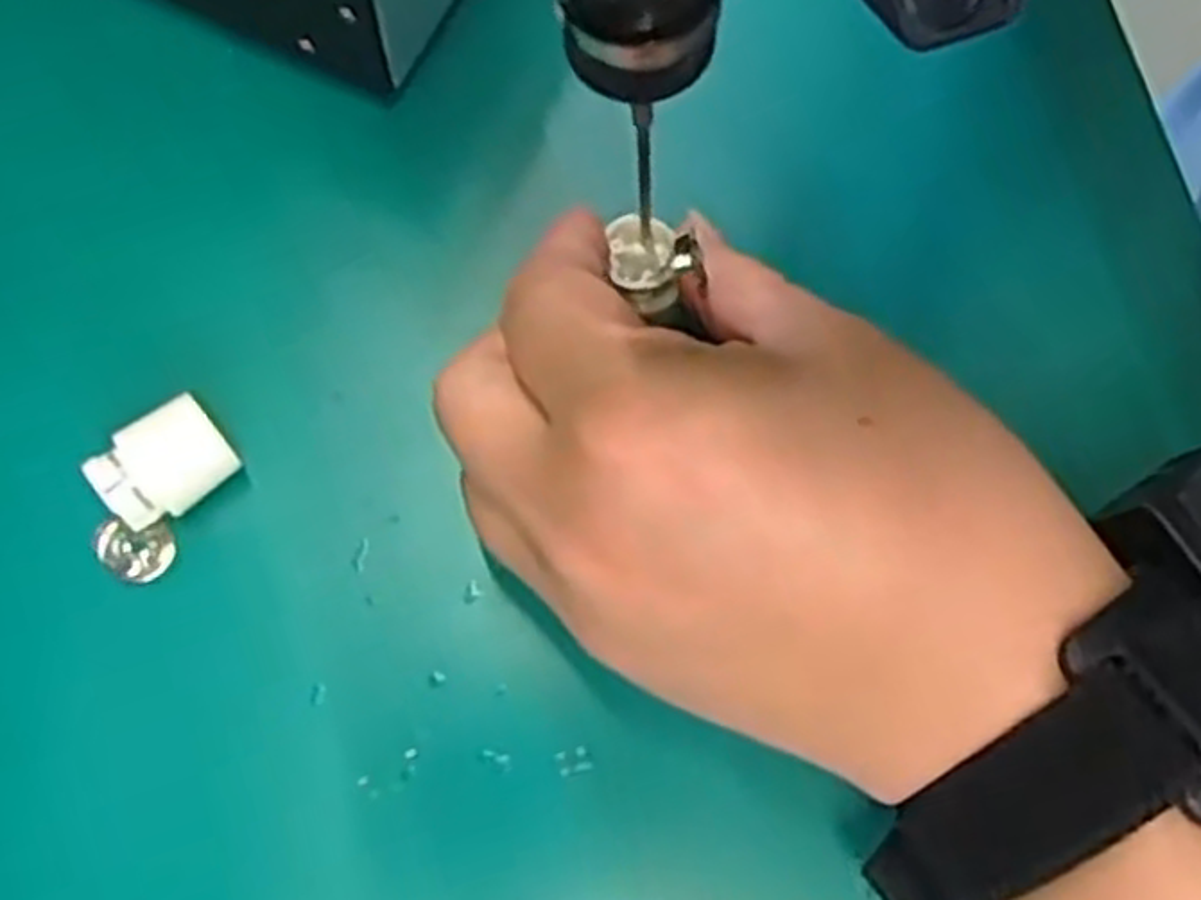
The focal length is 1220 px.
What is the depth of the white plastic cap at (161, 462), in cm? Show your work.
Edges: (105, 506), (215, 424)
True size ≈ 3.0 cm
Size in pixels = sqrt((215 - 105)^2 + (506 - 424)^2) = 137 px
Distance from the camera = focal length * true size / size in pixels = 1220 * 3.0 / 137 = 26.7 cm
